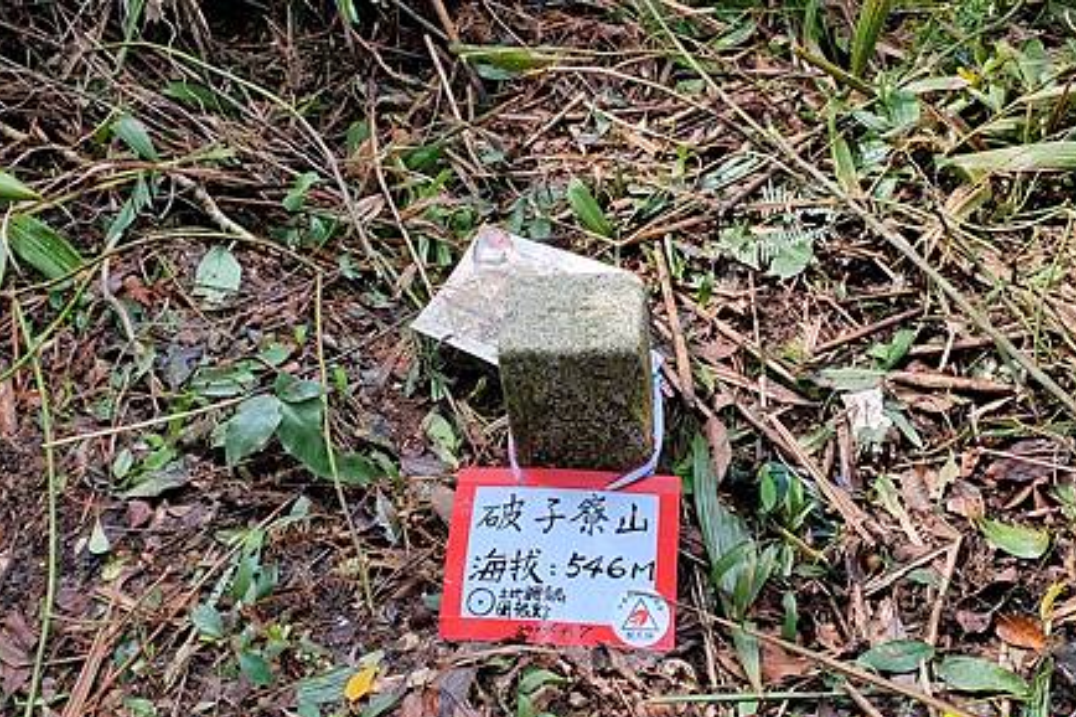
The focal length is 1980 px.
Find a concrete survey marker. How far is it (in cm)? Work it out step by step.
Location: (554, 348)
Endpoints: (472, 244), (643, 462)
Apparent size = sqrt((643 - 472)^2 + (462 - 244)^2) = 277 px
Real size ≈ 24.0 cm
Distance from the camera = focal length * real size / apparent size = 1980 * 24.0 / 277 = 171.6 cm
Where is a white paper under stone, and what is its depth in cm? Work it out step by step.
Location: (551, 549)
Endpoints: (467, 554), (655, 556)
Apparent size = sqrt((655 - 467)^2 + (556 - 554)^2) = 188 px
Real size ≈ 16.7 cm
Distance from the camera = focal length * real size / apparent size = 1980 * 16.7 / 188 = 175.9 cm
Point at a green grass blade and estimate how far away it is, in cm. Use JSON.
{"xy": [1045, 157], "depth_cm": 199.0}
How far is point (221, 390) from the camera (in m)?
1.88
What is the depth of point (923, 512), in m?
1.78
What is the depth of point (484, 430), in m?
1.85
